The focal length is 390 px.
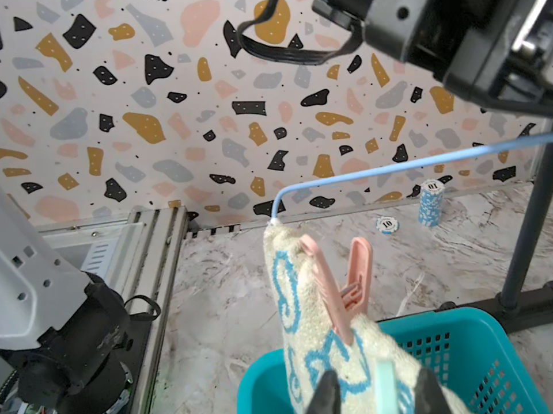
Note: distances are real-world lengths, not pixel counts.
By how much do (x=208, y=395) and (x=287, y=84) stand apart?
421 mm

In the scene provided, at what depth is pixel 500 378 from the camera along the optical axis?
35.6 centimetres

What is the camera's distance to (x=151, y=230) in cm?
73.0

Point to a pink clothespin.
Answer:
[360, 263]

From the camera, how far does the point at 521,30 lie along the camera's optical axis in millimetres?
84

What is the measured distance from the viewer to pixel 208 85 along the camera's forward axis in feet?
2.095

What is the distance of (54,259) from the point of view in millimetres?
404

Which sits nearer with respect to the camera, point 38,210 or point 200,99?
point 200,99

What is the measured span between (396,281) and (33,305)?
41.3 cm

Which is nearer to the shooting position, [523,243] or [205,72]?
[523,243]

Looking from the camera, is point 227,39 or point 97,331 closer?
point 97,331

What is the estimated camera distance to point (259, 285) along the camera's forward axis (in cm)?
60.4

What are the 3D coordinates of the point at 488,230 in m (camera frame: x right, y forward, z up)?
(0.365, 0.608, -0.041)

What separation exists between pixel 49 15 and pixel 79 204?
28.9 cm

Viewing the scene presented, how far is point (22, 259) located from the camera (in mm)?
381

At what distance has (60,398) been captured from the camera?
1.406 ft

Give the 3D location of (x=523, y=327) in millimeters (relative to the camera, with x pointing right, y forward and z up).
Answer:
(329, 467, -154)

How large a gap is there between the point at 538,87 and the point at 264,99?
0.583 m
